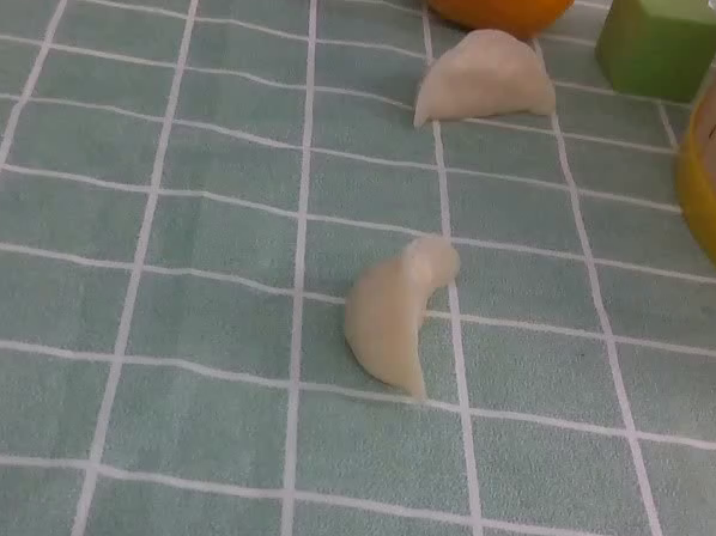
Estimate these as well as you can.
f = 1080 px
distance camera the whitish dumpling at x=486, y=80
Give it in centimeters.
Approximately 40.5 centimeters.
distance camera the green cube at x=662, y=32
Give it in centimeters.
Approximately 42.7 centimeters.
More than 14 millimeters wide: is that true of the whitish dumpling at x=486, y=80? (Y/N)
Y
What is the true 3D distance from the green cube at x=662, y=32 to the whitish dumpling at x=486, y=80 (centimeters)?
About 8.0 centimeters apart.
